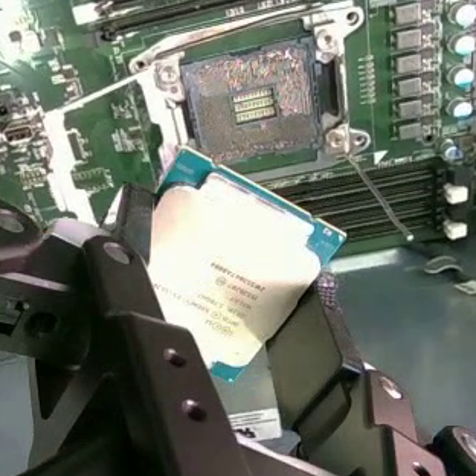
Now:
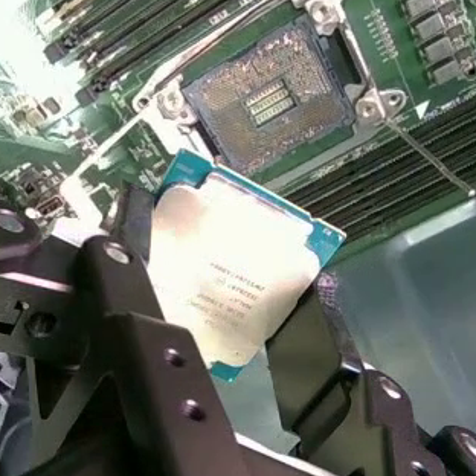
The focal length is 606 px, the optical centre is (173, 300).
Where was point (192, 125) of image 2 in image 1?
[179, 103]
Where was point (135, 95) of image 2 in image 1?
[134, 56]
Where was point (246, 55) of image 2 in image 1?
[247, 55]
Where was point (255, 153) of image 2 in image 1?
[226, 147]
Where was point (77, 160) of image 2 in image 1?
[57, 99]
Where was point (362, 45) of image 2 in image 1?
[349, 82]
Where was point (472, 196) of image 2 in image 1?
[397, 245]
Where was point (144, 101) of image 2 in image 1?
[140, 64]
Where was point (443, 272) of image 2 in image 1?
[356, 303]
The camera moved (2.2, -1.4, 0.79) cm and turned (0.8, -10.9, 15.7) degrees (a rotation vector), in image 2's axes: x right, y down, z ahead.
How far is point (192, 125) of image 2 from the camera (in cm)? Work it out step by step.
Same point in image 1: (179, 103)
Lens distortion: small
Corrected for the turn = (179, 103) rotated by (-0.8, 10.9, -15.7) degrees = (241, 100)
Disparity in x = 241 - 192 = 49 px
Pixels from centre = 241 - 173 = 68 px
Depth = (focal length * move right - pixels from centre * move ahead) / disparity = (606 * 2.2 - 68 * 0.79) / 49 = (1333.2 - 53.72) / 49 = 1279.48 / 49 = 26.1 cm
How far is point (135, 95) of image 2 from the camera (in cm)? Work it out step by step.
Same point in image 1: (134, 56)
Lens distortion: small
Corrected for the turn = (134, 56) rotated by (-0.8, 10.9, -15.7) degrees = (185, 71)
Disparity in x = 185 - 135 = 50 px
Pixels from centre = 185 - 173 = 12 px
Depth = (focal length * move right - pixels from centre * move ahead) / disparity = (606 * 2.2 - 12 * 0.79) / 50 = (1333.2 - 9.48) / 50 = 1323.72 / 50 = 26.5 cm
